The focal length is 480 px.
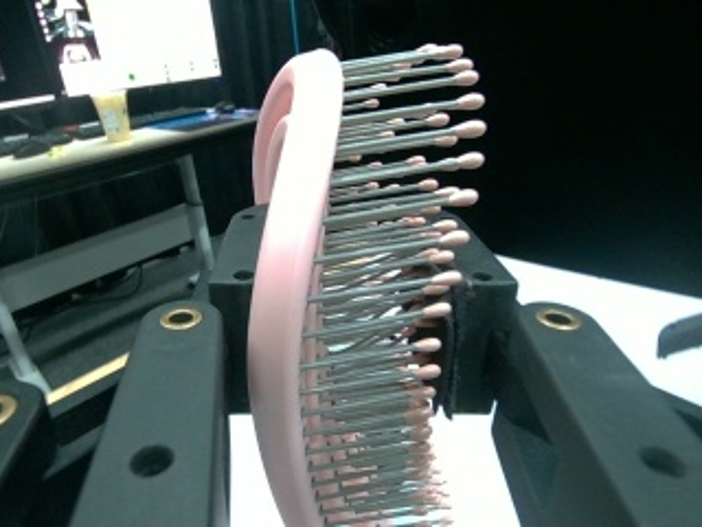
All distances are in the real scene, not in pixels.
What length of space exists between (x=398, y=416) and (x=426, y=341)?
0.054 feet

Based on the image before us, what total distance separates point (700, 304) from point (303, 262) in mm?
560

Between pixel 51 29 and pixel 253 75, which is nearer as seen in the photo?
pixel 51 29

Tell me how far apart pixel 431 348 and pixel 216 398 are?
0.150ft

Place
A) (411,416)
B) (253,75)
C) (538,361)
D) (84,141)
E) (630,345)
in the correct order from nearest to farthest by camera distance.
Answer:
(538,361), (411,416), (630,345), (84,141), (253,75)

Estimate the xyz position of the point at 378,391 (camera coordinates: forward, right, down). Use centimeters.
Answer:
(9.5, 0.5, 2.5)

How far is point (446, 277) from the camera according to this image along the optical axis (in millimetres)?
91

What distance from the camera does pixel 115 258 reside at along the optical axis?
1668 mm

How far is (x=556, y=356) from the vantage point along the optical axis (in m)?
0.073

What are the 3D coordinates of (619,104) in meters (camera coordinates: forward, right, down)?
(0.843, 0.453, -0.270)

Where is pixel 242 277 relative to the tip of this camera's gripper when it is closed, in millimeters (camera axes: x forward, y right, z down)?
(-20, -16, 7)

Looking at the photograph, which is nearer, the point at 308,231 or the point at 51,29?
the point at 308,231

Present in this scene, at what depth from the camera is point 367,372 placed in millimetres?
94

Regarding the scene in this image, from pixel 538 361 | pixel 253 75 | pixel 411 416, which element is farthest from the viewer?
pixel 253 75

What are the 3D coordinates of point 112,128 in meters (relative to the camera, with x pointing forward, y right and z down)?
(1.220, -0.637, -0.361)

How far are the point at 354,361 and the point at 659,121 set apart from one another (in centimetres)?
89.3

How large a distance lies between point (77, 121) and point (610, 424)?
1.823 m

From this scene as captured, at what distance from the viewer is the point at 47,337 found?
1.739m

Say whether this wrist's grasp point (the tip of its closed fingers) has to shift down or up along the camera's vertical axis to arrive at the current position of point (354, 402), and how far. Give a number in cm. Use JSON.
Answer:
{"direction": "down", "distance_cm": 3.2}

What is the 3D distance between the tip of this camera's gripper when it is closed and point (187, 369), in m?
0.051

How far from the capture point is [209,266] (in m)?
1.848

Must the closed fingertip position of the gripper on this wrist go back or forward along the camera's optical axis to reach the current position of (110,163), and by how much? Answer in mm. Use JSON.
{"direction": "forward", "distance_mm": 952}

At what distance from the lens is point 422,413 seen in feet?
0.313

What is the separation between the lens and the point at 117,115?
121.3cm

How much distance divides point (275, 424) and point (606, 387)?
0.050m

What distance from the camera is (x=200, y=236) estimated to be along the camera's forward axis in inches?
70.74

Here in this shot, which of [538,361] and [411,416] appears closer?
[538,361]
